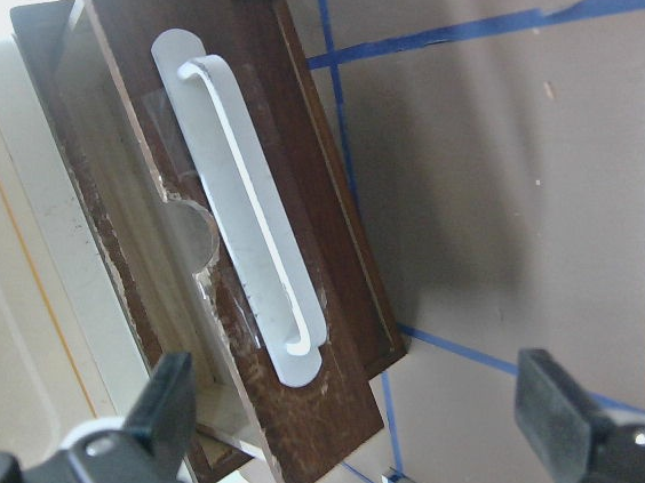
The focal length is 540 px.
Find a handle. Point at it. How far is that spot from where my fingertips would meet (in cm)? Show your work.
Where the fingertips would meet: pixel (353, 353), depth ≈ 15.9 cm
Handle: pixel (243, 216), depth ≈ 29.0 cm
Forward = object depth - fingertip depth = 29.0 - 15.9 = 13.1 cm
Right of the fingertips ≈ -5.0 cm
Down from the fingertips ≈ -4.3 cm
Straight-line distance = sqrt(forward^2 + right^2 + down^2) = sqrt(13.1^2 + (-5.0)^2 + (-4.3)^2) = 14.7 cm
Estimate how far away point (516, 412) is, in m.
0.14
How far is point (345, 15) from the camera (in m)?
0.39
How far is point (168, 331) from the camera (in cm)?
36.4
